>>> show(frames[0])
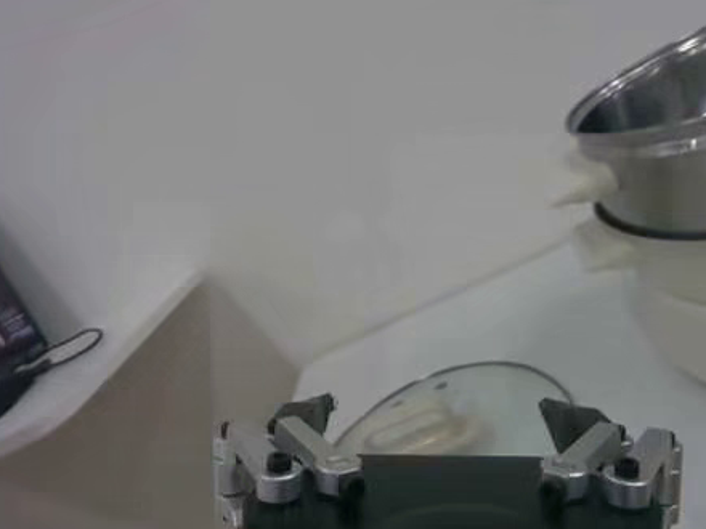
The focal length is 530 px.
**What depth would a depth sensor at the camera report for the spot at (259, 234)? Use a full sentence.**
Measured from the camera, the spot at (259, 234) is 77.5 cm away.

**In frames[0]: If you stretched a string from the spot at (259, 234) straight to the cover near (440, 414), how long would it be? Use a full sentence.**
Between the spot at (259, 234) and the cover near (440, 414), the distance is 39.7 cm.

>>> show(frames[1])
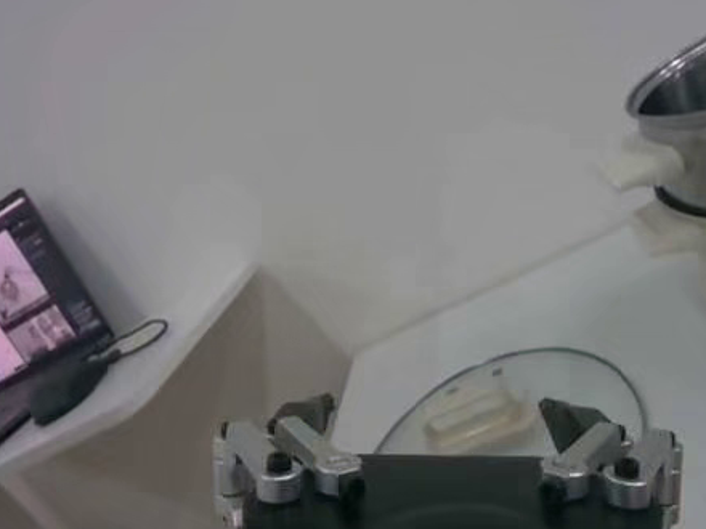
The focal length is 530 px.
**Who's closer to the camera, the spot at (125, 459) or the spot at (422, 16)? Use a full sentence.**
Comparing the spot at (125, 459) with the spot at (422, 16), the nearer to the camera is the spot at (422, 16).

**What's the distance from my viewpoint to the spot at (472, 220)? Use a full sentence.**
Looking through the camera, the spot at (472, 220) is about 73.9 cm away.

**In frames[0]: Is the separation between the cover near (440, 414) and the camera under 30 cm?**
No

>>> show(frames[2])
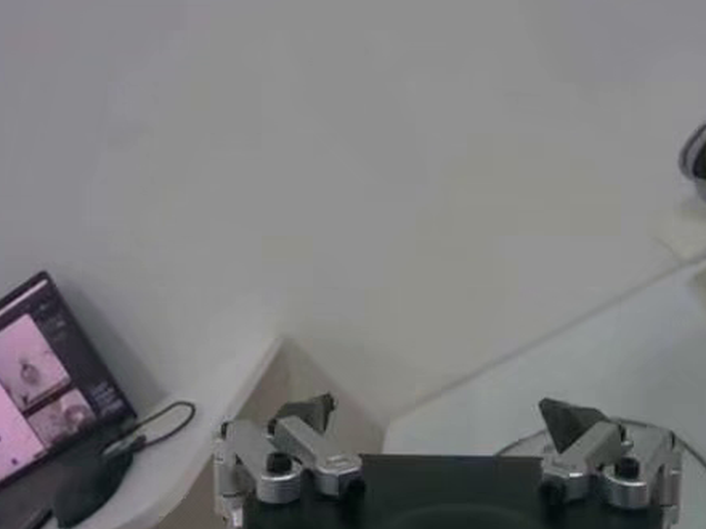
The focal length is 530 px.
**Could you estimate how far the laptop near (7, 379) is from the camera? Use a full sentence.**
Relative to the camera, the laptop near (7, 379) sits at a depth of 84.9 cm.

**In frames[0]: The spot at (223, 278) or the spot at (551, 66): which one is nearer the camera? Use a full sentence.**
Depth-wise, of the spot at (223, 278) and the spot at (551, 66), the nearer is the spot at (551, 66).

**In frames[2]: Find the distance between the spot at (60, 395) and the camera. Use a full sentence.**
The spot at (60, 395) has a depth from the camera of 83.2 cm.

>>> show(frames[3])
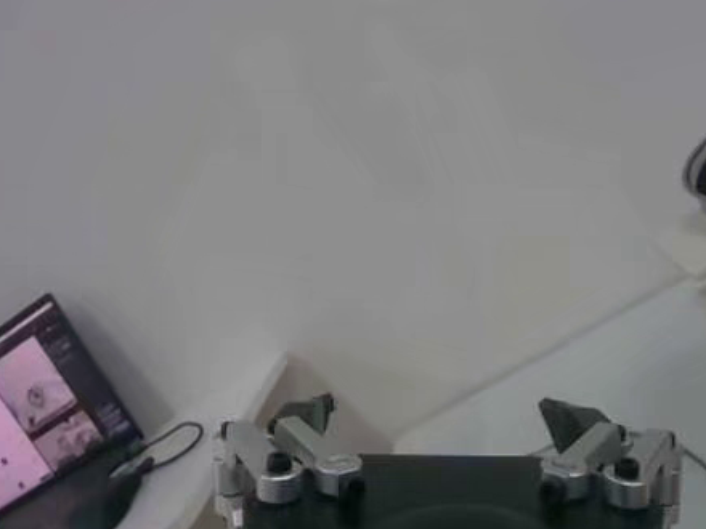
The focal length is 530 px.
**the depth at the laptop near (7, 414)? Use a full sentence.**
Measured from the camera, the laptop near (7, 414) is 85.4 cm away.

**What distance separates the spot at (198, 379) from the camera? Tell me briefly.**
The scene depth at the spot at (198, 379) is 82.4 cm.

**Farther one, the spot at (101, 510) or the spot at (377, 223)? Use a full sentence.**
Between the spot at (101, 510) and the spot at (377, 223), the one lying at greater depth is the spot at (377, 223).

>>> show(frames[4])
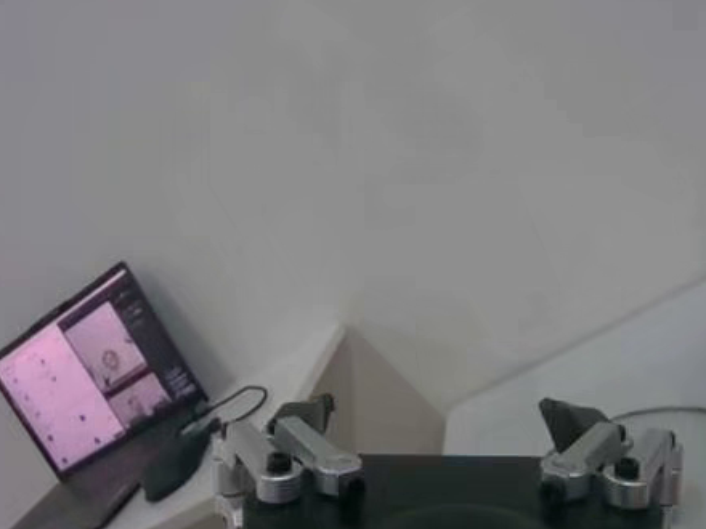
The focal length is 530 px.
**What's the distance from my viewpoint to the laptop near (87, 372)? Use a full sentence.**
Seen from the camera, the laptop near (87, 372) lies at a depth of 89.7 cm.

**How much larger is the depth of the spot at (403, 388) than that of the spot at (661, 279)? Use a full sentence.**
From the camera, the spot at (403, 388) is more distant than the spot at (661, 279) by 14.7 cm.

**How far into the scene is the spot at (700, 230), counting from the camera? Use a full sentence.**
Relative to the camera, the spot at (700, 230) sits at a depth of 62.9 cm.

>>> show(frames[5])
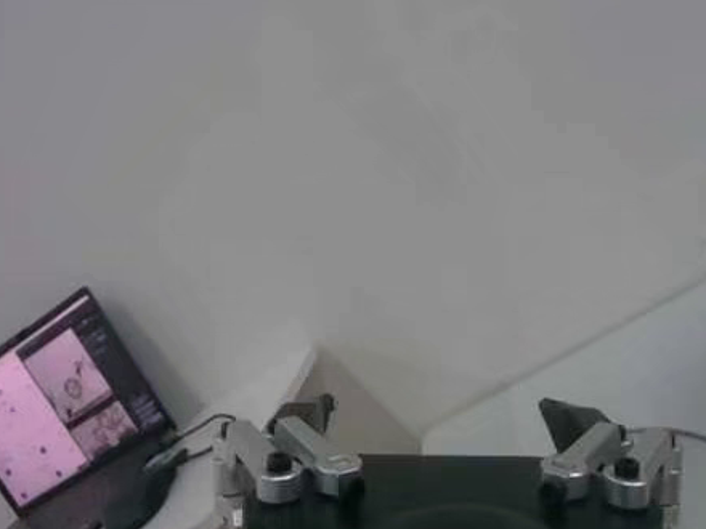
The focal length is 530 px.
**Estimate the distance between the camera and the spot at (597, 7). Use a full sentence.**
The distance between the lens and the spot at (597, 7) is 58.1 cm.

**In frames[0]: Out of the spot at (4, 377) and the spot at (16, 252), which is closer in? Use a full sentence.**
Looking at the spot at (4, 377) and the spot at (16, 252), what sits nearer the lens is the spot at (4, 377).

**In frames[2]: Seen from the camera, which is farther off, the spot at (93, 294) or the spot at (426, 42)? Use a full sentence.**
In terms of distance to the camera, between the spot at (93, 294) and the spot at (426, 42) the larger belongs to the spot at (93, 294).

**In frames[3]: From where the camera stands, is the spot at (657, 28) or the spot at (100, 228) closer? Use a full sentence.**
Between the spot at (657, 28) and the spot at (100, 228), the one more in the foreground is the spot at (657, 28).

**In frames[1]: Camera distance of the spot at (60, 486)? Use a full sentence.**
The spot at (60, 486) has a depth from the camera of 106.7 cm.

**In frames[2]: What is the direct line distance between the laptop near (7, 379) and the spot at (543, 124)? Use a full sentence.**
As the crow flies, the laptop near (7, 379) to the spot at (543, 124) is 85.3 cm.

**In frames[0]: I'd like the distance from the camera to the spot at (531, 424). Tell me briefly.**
The scene depth at the spot at (531, 424) is 45.6 cm.

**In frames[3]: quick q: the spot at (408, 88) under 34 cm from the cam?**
No

